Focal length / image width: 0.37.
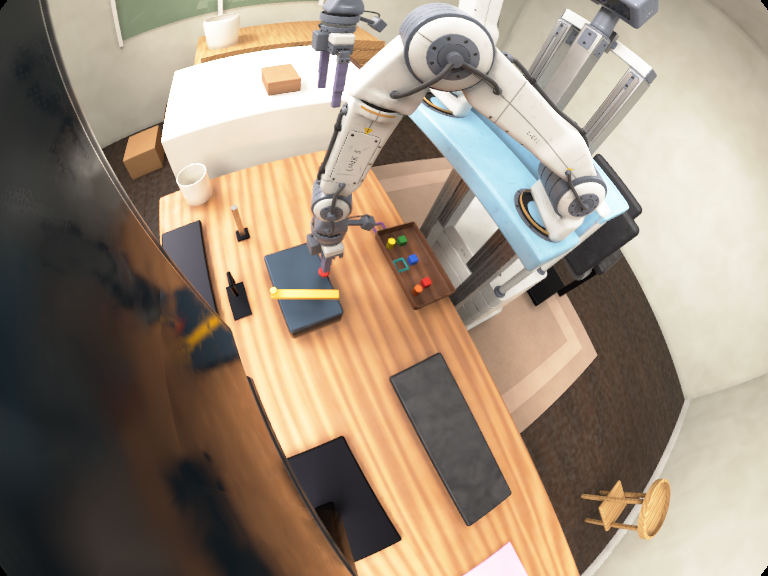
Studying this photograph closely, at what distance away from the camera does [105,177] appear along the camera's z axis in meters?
0.066

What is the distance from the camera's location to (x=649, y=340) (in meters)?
2.090

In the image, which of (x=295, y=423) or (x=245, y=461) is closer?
(x=245, y=461)

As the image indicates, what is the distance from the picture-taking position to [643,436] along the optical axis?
1.601m

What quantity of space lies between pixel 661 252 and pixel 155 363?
3718 millimetres

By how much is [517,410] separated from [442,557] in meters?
1.181

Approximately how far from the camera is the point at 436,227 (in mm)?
1115

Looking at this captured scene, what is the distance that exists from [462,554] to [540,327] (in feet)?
5.214

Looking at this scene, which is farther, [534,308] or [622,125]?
[622,125]

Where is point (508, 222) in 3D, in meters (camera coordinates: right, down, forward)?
(0.227, -0.119, 0.478)

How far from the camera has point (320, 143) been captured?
106.5 centimetres

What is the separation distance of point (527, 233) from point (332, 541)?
0.540 meters

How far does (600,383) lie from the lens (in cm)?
172.1

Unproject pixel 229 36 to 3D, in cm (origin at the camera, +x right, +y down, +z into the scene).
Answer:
(-101.6, -165.3, 115.8)

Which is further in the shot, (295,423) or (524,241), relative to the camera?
(295,423)

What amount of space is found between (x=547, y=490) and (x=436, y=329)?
62.47 inches

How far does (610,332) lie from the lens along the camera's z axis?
1.964m

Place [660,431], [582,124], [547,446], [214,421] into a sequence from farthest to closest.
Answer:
[582,124]
[660,431]
[547,446]
[214,421]

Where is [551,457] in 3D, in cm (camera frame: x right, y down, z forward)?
(108.9, 110.2, 140.6)

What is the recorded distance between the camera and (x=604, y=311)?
80.50 inches

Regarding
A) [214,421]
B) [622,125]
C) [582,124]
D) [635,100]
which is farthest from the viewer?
[582,124]

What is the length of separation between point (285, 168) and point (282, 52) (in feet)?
2.699

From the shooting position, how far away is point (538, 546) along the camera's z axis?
53.5 centimetres
